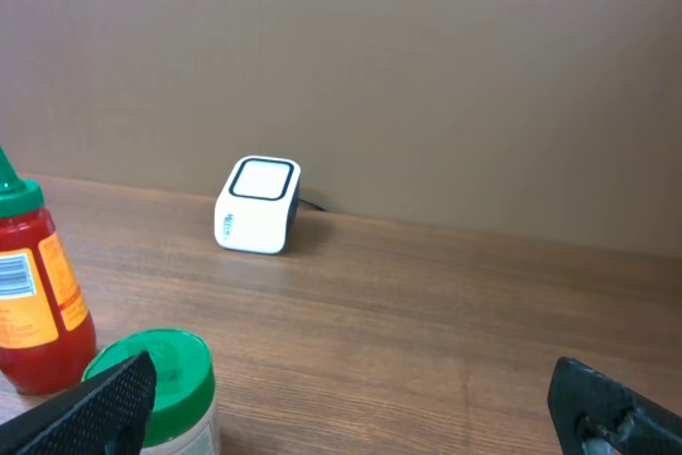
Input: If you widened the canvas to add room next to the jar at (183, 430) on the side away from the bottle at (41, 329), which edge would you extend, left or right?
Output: right
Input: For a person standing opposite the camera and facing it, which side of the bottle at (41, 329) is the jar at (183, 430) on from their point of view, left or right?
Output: left
